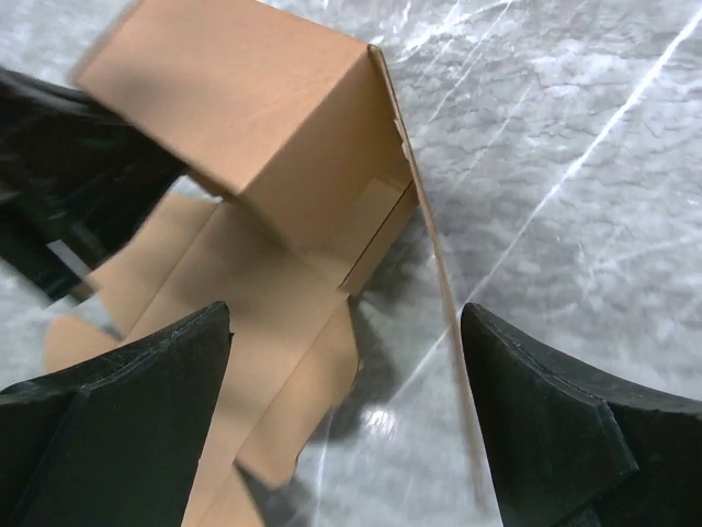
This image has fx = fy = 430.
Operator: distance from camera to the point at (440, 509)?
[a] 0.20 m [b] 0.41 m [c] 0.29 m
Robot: a
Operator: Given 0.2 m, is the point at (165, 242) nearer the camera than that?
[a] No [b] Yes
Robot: a
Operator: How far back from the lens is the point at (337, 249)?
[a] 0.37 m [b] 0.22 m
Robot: b
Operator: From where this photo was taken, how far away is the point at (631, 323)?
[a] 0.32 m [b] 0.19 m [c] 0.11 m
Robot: b
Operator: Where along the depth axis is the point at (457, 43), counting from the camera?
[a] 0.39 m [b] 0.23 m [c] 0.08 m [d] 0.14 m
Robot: b
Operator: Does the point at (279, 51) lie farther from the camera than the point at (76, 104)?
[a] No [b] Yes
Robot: a
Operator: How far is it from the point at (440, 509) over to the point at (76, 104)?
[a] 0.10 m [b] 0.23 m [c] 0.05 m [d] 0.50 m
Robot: b
